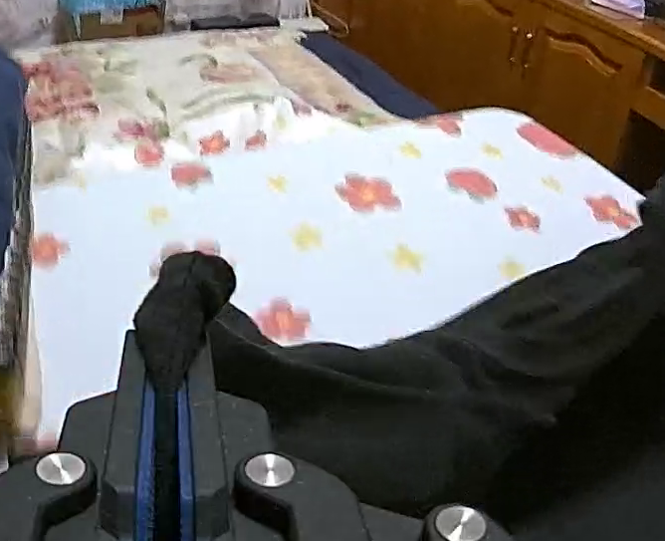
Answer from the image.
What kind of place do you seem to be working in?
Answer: It looks like an indoor room in a home, with wooden cabinets and patterned fabrics.
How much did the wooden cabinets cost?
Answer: I can't tell what the cabinets cost from a photo.
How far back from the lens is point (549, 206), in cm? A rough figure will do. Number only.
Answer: 49
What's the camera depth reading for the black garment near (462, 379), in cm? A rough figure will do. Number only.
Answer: 16
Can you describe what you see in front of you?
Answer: My gripper is holding part of a black piece of fabric, which stretches off to the right. Behind it is a white surface with a pattern of red flowers and yellow shapes, next to other floral fabric. Brown wooden cabinets stand in the background.
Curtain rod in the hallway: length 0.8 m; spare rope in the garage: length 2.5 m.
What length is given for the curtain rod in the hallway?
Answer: The curtain rod's length is given as 0.8 m.
